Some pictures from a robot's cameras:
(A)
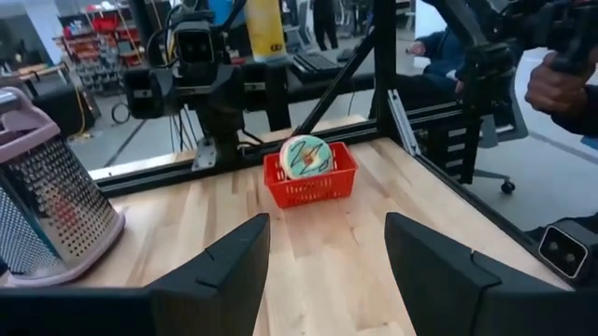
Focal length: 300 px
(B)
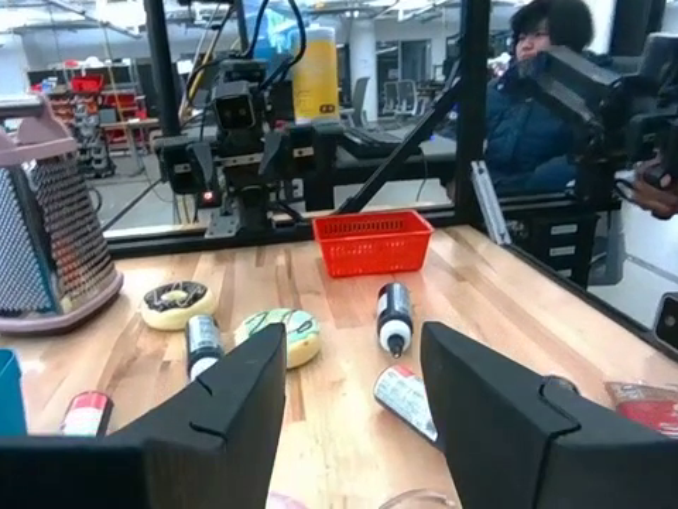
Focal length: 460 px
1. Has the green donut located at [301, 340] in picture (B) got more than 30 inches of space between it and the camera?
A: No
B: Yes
A: No
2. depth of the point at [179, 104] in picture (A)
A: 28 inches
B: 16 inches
B: 16 inches
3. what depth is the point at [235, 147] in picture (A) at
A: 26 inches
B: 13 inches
A: 26 inches
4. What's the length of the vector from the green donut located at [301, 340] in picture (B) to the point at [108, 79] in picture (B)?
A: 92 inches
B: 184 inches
B: 184 inches
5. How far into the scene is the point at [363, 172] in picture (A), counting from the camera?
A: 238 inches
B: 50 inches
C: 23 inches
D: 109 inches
C: 23 inches
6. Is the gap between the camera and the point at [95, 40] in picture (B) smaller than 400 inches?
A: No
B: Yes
B: Yes
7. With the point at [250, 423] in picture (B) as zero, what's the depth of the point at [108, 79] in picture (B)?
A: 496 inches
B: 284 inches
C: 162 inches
C: 162 inches
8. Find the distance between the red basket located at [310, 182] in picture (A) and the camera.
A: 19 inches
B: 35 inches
A: 19 inches
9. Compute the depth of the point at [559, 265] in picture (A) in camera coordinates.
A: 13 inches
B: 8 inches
A: 13 inches
